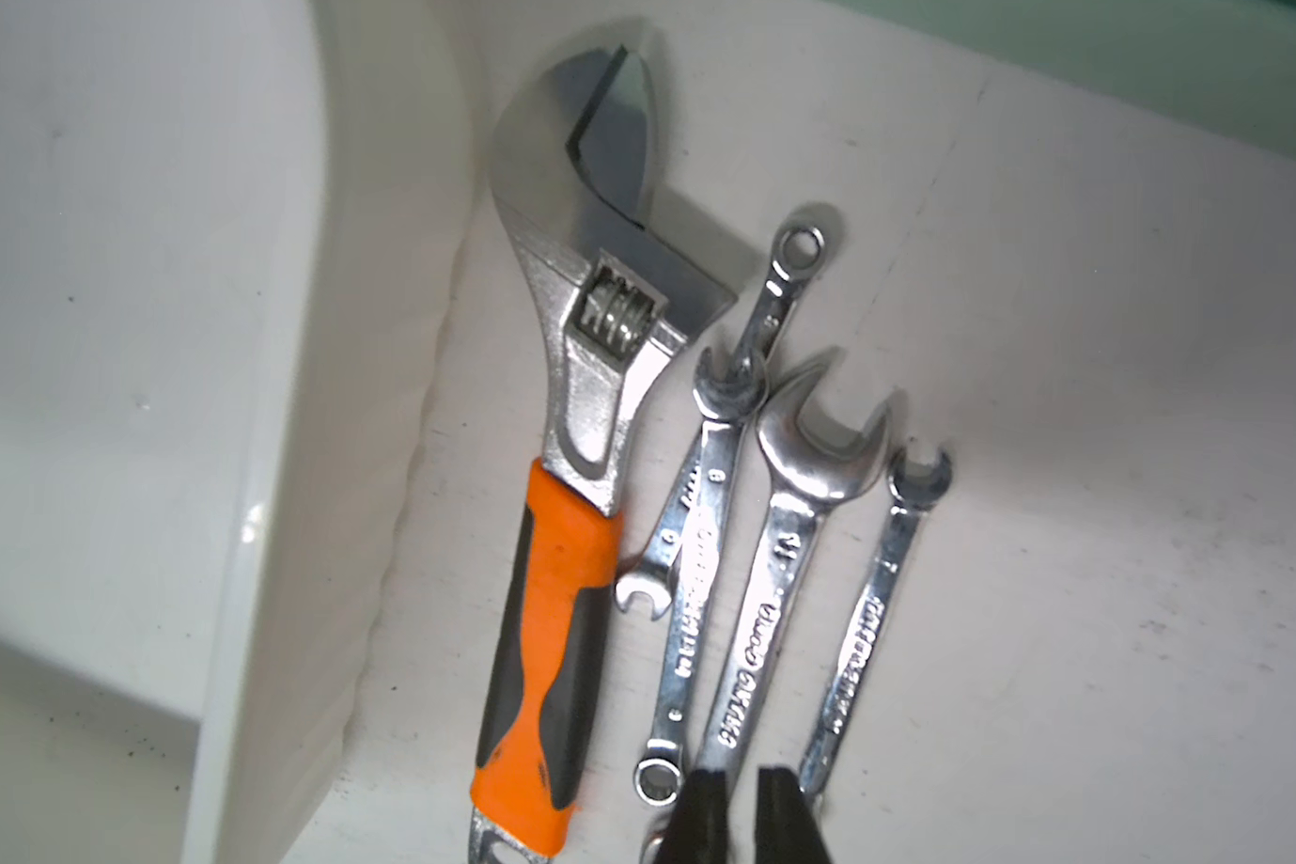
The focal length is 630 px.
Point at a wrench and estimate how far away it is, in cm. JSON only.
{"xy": [919, 483], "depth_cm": 14.6}
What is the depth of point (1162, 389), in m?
0.14
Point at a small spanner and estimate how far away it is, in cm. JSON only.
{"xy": [731, 397], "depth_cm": 14.3}
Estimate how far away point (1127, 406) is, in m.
0.14
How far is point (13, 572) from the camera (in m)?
0.17
